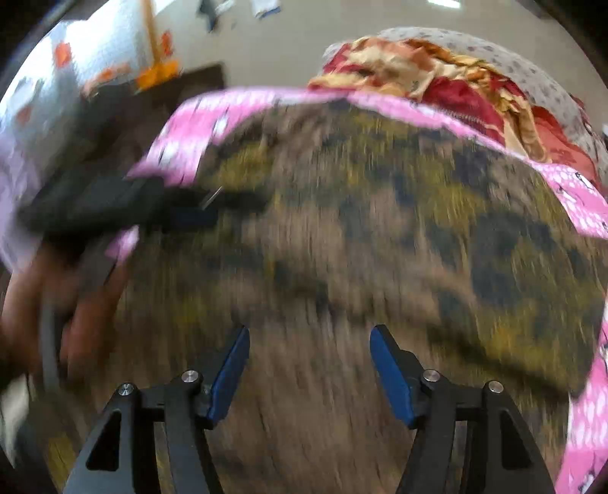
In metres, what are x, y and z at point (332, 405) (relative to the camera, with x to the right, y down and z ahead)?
(0.013, 0.068, 0.103)

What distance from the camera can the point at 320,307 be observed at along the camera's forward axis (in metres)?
0.139

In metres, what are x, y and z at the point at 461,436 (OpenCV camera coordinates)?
(0.083, 0.090, 0.080)

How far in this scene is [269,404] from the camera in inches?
4.14

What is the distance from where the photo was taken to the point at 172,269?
170 mm

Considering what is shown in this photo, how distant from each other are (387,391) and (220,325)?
10.3cm

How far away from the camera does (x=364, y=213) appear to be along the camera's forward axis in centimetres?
17.4

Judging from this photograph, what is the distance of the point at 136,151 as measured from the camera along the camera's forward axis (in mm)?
1103

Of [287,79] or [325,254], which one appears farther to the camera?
[287,79]

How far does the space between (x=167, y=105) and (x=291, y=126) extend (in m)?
1.506

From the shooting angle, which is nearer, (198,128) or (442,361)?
(442,361)

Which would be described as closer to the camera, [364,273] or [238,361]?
[238,361]

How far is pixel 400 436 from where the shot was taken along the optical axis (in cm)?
8.8

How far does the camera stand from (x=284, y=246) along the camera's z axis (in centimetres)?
16.9

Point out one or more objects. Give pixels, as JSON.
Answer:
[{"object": "red quilt", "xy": [456, 84]}, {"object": "pink blanket", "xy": [581, 201]}]

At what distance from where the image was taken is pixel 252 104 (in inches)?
11.23

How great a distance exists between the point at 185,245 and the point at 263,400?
0.475 feet

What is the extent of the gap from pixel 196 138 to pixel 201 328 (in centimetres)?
32.7
